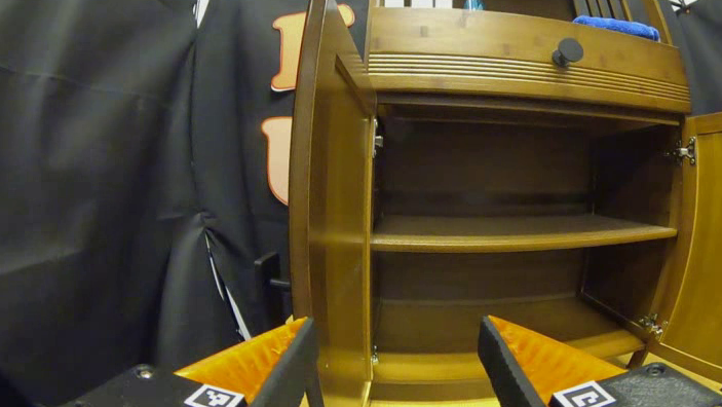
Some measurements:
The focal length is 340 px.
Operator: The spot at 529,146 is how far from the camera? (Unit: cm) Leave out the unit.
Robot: 70
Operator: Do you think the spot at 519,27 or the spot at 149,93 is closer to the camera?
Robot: spot at 519,27
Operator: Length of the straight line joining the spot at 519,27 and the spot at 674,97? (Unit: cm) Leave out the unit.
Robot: 32
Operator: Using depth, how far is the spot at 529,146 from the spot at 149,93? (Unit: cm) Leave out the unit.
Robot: 106
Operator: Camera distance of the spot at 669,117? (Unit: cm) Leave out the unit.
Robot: 35
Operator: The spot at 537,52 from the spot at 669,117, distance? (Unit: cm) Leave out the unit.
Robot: 29
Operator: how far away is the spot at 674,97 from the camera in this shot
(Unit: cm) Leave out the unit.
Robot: 33
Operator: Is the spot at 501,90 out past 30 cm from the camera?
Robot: Yes
